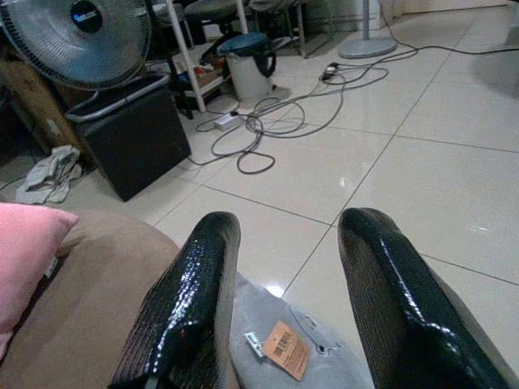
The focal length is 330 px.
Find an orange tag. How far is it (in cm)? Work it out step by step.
Pixel: (280, 349)
Endpoints: (269, 335), (306, 363)
Span in the image = √((306 − 269)² + (363 − 335)²) = 46 px
Actual span ≈ 4.7 cm
Distance from the camera = focal length × actual span ÷ span in the image = 330 × 4.7 ÷ 46 = 33.7 cm
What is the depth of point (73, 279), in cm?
44.9
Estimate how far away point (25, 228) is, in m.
0.427
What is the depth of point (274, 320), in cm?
38.3
